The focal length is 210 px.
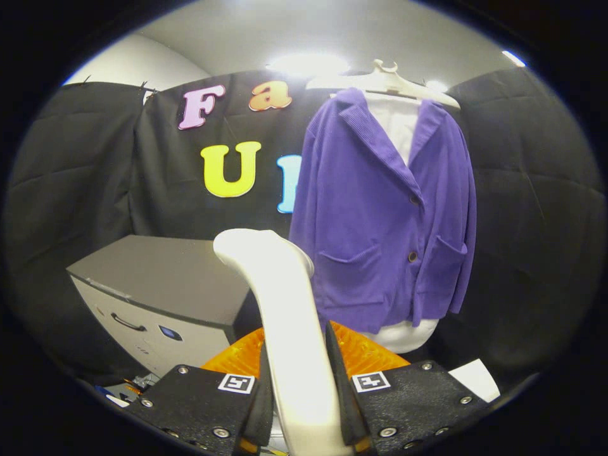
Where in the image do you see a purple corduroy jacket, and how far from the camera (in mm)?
[384,215], 388 mm

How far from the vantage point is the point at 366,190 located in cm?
38.5

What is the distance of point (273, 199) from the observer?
1.008m

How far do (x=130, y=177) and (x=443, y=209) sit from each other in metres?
1.405

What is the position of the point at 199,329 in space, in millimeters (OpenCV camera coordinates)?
(-152, 166, 239)

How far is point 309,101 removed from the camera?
895 mm

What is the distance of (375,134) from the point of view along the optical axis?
34.7 cm

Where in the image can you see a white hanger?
(391, 79)

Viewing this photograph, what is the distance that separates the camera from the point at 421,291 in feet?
1.225

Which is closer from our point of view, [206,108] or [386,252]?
[386,252]

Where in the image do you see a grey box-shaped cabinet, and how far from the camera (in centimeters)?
(164, 297), 26.7 centimeters

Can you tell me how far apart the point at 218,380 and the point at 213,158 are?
1.105m

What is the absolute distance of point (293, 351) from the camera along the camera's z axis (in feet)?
0.299

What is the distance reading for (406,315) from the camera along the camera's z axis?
386mm

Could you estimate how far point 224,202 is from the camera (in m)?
0.995

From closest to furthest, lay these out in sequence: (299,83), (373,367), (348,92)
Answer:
(373,367)
(348,92)
(299,83)

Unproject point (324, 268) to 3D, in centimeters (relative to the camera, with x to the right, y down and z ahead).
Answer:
(4.2, 9.4, 41.6)

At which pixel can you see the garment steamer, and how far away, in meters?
[286,316], 0.111 meters

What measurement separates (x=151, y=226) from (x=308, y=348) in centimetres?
121.5

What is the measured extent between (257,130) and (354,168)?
787 millimetres

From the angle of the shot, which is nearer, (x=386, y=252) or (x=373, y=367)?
(x=373, y=367)
